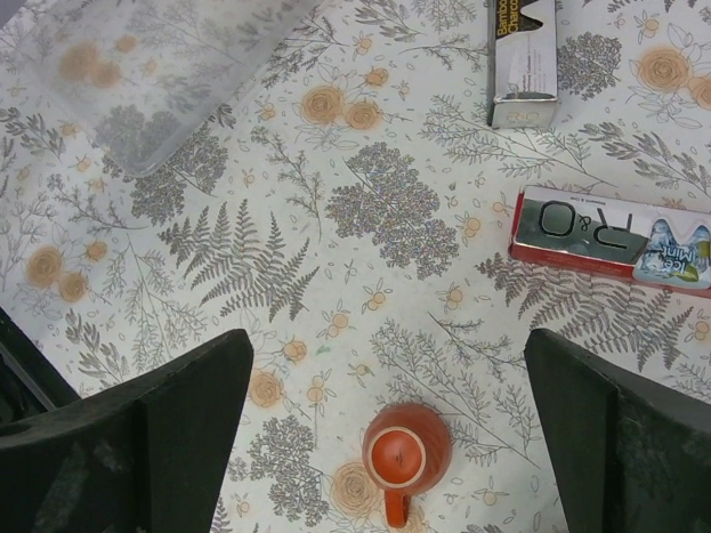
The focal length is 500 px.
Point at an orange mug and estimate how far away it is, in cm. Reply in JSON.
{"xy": [407, 444], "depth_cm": 31.8}
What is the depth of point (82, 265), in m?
0.46
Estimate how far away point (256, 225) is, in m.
0.43
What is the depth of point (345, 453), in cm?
37.8
